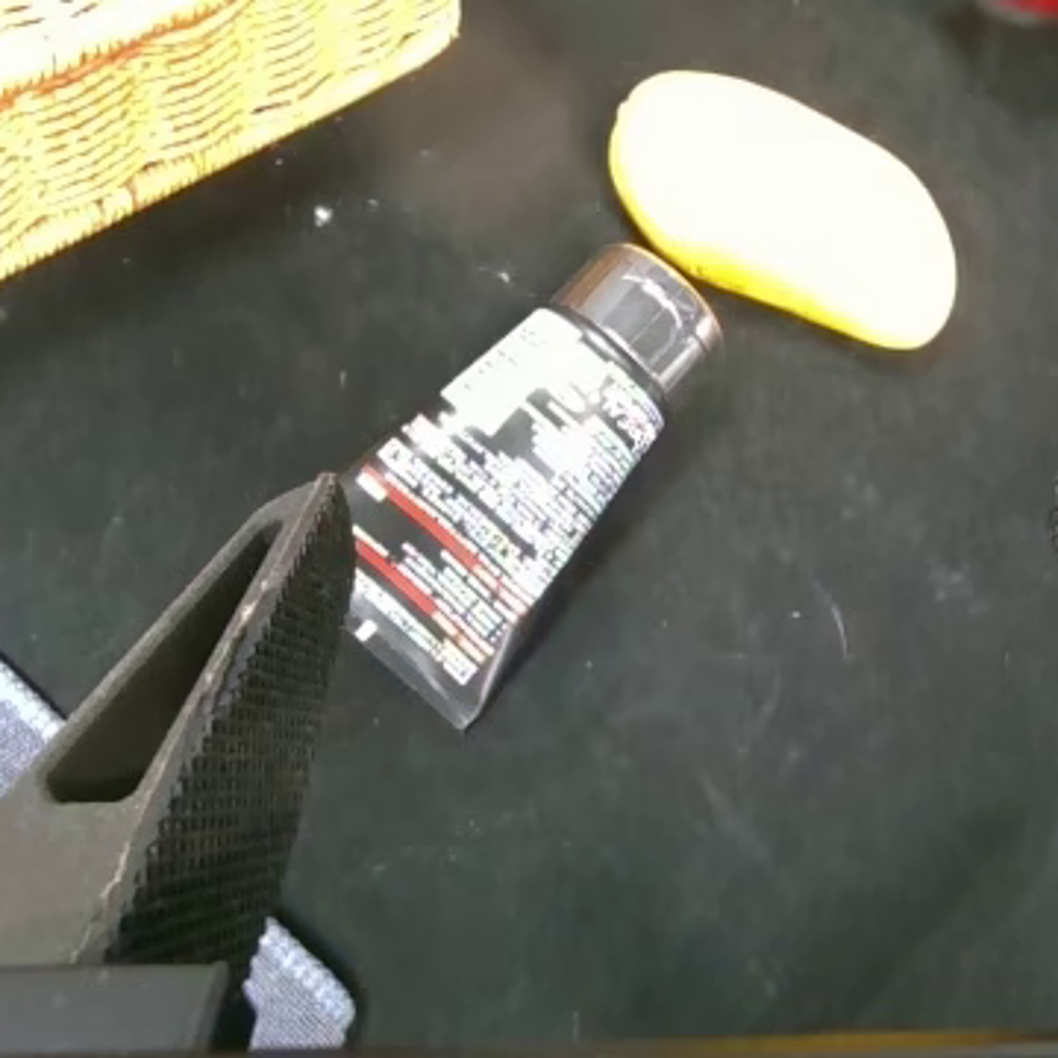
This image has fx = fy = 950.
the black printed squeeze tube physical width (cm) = 5.3
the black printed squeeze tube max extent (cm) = 13.0
